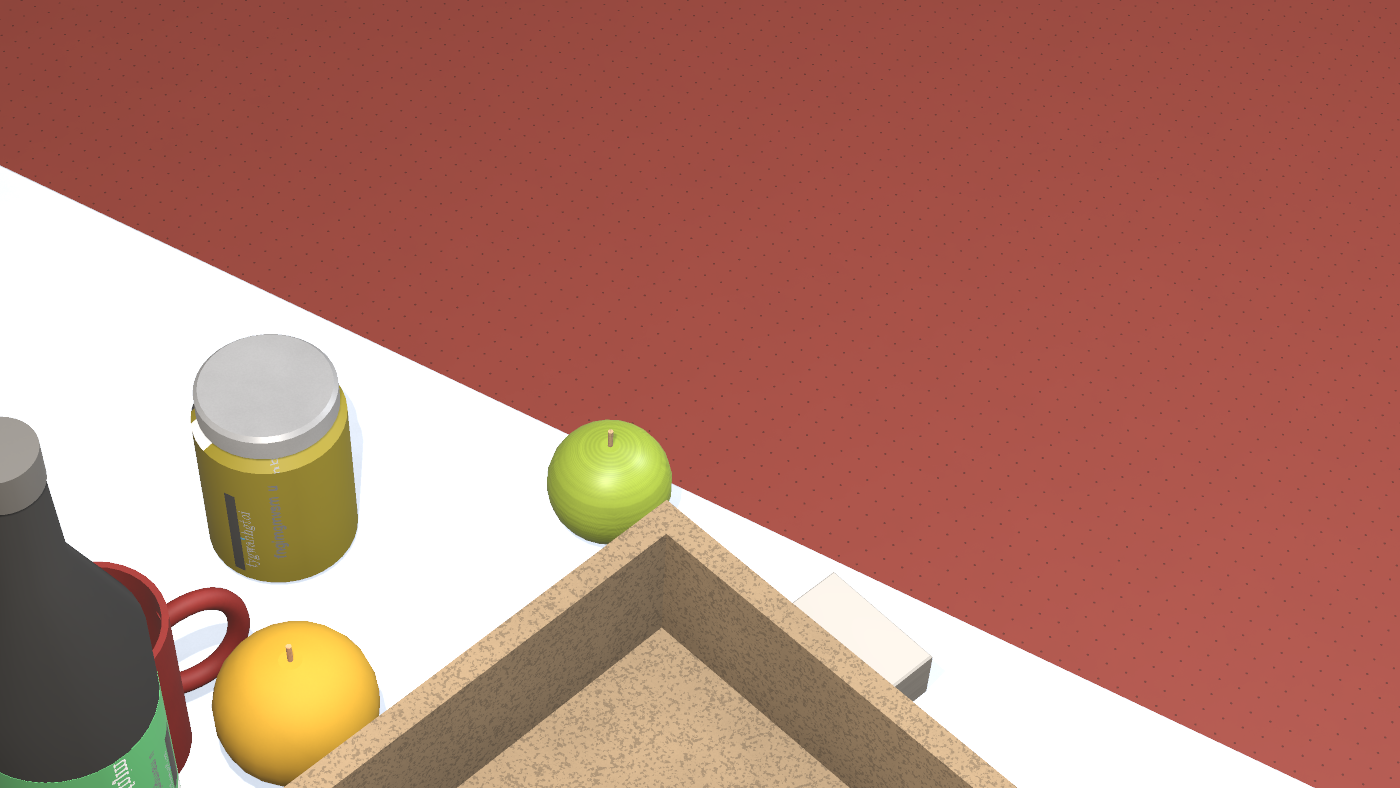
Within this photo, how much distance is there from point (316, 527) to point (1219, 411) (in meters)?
1.099

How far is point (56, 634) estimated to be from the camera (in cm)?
93.2

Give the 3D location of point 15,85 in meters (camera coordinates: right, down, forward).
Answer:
(-0.611, -0.275, 2.307)

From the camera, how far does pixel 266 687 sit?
110.6cm

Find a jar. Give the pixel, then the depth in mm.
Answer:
(274, 458), 1154 mm

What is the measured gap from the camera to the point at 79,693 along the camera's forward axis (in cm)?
94.5

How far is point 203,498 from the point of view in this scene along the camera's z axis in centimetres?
120.6

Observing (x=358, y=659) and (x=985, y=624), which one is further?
(x=985, y=624)

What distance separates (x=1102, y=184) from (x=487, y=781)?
4.154 ft

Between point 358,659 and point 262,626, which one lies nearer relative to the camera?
point 358,659

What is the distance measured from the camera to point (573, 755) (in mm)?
1163

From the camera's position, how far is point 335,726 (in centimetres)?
111.0

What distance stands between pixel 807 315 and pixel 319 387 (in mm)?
1037

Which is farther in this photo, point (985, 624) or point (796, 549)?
point (985, 624)

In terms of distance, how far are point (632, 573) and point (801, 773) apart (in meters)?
0.118

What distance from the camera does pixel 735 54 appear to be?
93.41 inches

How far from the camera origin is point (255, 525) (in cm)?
118.3

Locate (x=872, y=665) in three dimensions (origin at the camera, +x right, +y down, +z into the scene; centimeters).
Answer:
(7.8, 12.3, 117.0)
